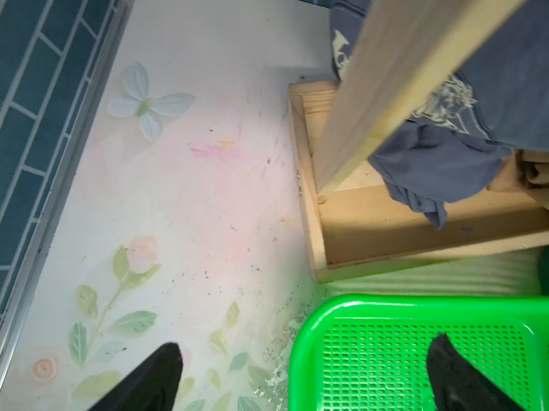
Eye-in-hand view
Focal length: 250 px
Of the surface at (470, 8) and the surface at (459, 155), the surface at (470, 8) is higher.
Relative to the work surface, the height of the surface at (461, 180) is 6.1 centimeters.
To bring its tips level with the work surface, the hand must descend 24.9 centimeters.
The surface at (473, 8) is 29.8 centimeters above the work surface.
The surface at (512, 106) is 19.5 centimeters above the work surface.
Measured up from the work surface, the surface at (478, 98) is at 18.4 centimeters.
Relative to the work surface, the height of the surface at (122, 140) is 0.0 centimeters.
